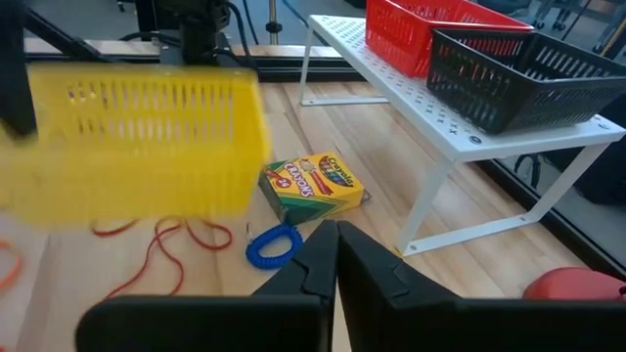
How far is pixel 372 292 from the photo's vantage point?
0.214 ft

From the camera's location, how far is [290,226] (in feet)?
1.043

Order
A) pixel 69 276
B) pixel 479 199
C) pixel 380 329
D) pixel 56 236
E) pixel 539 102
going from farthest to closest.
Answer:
pixel 479 199 → pixel 56 236 → pixel 69 276 → pixel 539 102 → pixel 380 329

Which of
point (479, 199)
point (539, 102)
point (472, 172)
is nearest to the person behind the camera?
point (539, 102)

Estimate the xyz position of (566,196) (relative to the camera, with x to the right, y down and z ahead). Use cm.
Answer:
(157.4, 9.9, 193.5)

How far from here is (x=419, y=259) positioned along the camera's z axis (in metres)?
0.324

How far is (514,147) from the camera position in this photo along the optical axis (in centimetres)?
25.1

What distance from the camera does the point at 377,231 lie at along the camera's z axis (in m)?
0.344

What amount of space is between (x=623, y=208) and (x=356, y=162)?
7.881 feet

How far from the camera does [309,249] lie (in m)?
0.081

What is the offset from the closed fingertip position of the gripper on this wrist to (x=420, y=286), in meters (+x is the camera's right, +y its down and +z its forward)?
(0.011, 0.003, -0.047)

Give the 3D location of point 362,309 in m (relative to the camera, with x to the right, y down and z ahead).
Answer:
(0.012, 0.029, 0.072)

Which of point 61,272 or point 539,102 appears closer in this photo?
point 539,102

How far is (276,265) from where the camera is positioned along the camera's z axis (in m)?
0.287

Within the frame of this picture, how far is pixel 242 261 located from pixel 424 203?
17.1cm

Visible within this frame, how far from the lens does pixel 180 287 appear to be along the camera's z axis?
262 mm

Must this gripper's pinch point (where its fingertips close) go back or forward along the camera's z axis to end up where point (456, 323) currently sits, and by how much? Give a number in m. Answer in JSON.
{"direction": "back", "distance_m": 0.074}

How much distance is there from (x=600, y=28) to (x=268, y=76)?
419.9 centimetres

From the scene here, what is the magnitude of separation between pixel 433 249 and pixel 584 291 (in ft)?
0.436

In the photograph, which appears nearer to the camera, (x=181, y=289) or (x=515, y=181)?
(x=181, y=289)

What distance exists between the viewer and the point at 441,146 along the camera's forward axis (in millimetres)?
246

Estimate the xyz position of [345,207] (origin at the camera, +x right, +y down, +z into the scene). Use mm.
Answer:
(38, 31, 354)

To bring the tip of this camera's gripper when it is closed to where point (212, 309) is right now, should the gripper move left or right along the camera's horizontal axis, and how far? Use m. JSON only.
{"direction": "left", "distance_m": 0.021}

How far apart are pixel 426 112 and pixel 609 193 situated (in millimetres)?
2329

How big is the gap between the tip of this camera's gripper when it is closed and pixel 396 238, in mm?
249

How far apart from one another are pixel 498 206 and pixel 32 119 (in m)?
0.471

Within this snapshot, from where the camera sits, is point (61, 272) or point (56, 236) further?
point (56, 236)
